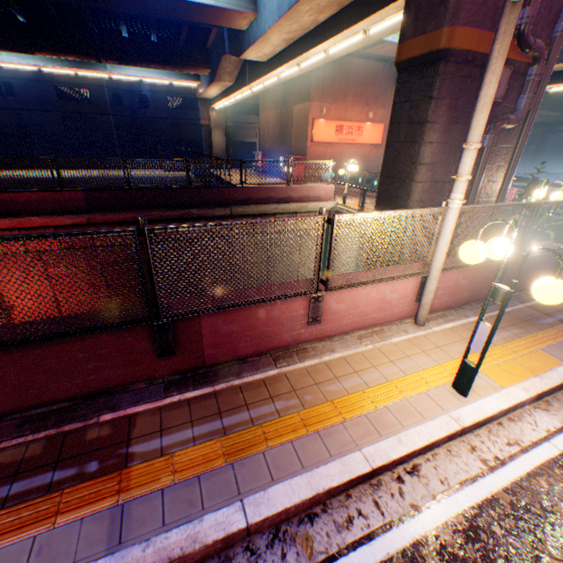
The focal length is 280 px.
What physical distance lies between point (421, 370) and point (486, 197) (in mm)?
5506

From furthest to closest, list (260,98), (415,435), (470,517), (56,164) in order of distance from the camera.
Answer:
(260,98) > (56,164) > (415,435) > (470,517)

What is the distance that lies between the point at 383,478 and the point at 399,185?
236 inches

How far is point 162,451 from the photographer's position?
3.11m

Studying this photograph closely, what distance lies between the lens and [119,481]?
111 inches

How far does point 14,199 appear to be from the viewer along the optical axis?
1084 cm

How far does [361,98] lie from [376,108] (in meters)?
1.68

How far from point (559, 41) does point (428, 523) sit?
8801mm

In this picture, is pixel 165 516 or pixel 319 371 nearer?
pixel 165 516

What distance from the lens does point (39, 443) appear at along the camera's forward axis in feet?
10.3

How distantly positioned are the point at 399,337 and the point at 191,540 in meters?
4.17

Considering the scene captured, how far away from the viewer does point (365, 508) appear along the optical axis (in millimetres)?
2855

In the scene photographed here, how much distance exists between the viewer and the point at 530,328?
18.1 ft

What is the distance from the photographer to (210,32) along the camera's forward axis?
18484 millimetres

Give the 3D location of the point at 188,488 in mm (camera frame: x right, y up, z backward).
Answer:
(-918, -2050, -2785)

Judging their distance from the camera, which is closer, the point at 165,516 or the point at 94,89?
the point at 165,516

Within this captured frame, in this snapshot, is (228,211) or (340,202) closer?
(228,211)

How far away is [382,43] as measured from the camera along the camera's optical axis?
14.2 metres

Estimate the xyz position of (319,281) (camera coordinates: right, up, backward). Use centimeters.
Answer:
(60, -1, -438)

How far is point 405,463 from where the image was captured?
326 cm

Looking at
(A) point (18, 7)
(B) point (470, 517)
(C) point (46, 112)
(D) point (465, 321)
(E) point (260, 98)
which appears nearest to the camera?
(B) point (470, 517)

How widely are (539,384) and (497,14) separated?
655 cm

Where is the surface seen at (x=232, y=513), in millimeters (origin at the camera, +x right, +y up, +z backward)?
(-453, -2150, -2611)
